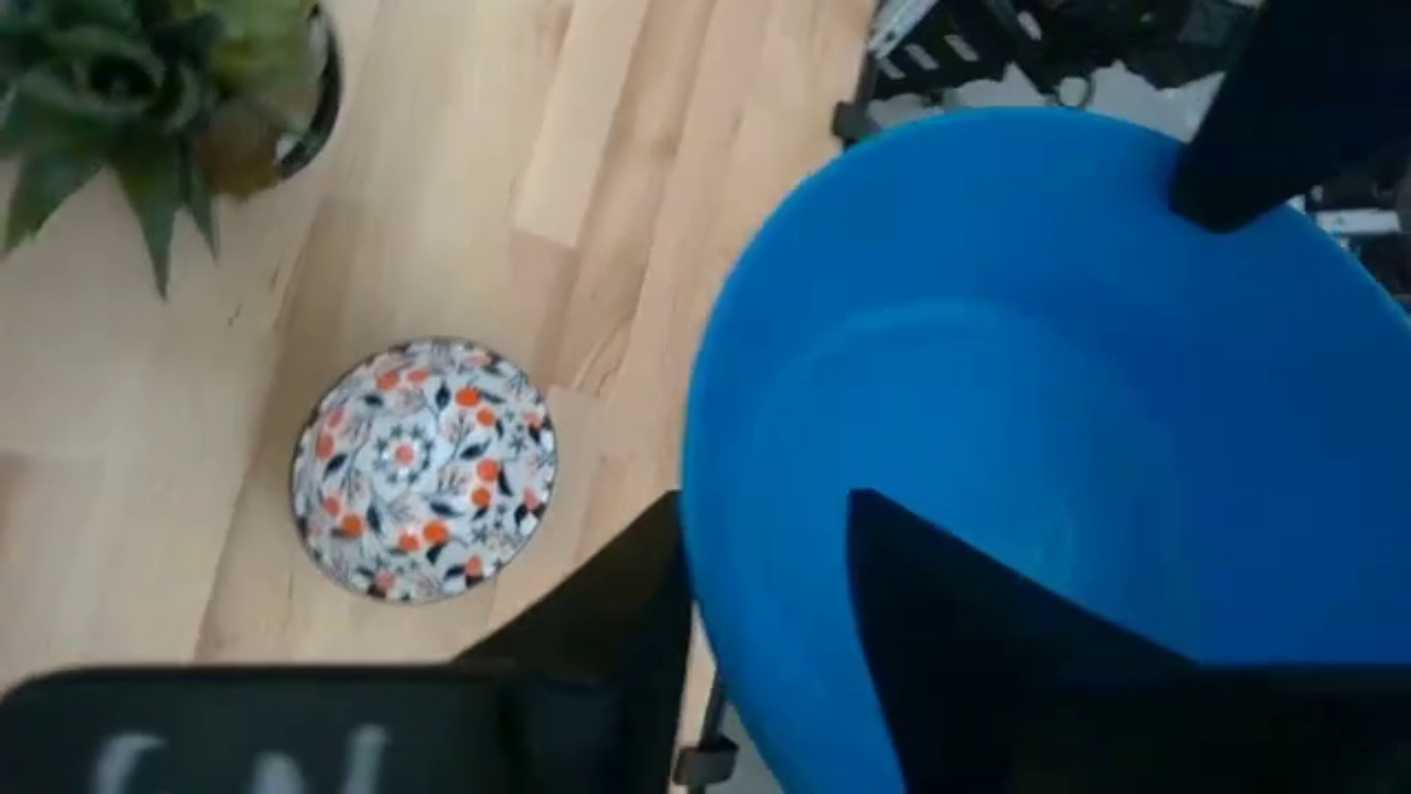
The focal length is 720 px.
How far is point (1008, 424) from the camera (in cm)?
14.5
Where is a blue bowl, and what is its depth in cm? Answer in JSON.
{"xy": [1105, 378], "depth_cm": 14.4}
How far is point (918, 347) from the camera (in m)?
0.14
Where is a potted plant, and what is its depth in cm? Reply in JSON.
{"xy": [173, 91], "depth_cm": 21.3}
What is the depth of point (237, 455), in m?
0.32
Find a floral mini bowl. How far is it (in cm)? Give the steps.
Pixel: (428, 444)
Edge pixels: (424, 340), (424, 601)
Size in the image = 601 - 340 = 261 px
Physical size ≈ 12.0 cm
Depth = focal length × physical size / size in the image = 720 × 12.0 / 261 = 33.1 cm
